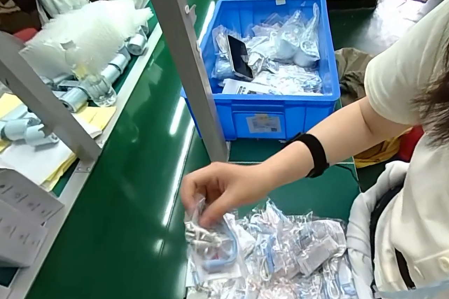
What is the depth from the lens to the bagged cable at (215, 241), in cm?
29.0
